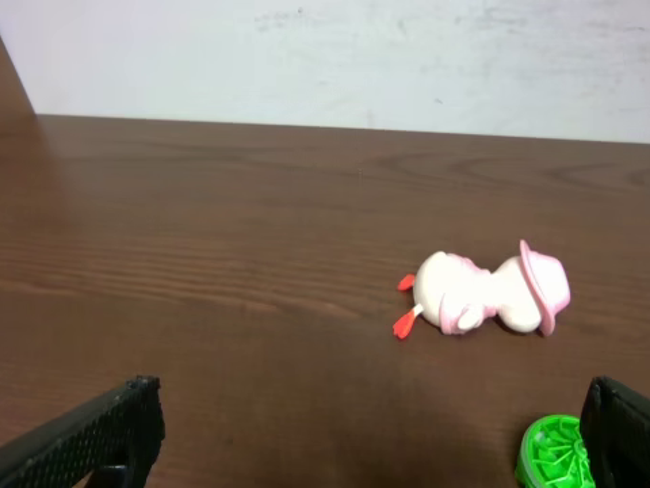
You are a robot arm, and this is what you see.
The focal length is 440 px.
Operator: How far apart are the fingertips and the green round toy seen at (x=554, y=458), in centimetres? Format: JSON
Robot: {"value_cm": 17.3}
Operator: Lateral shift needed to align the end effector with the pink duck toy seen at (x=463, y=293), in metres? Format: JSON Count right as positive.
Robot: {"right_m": 0.066}
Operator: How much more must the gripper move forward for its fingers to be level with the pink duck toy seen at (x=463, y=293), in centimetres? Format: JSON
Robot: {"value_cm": 18.3}
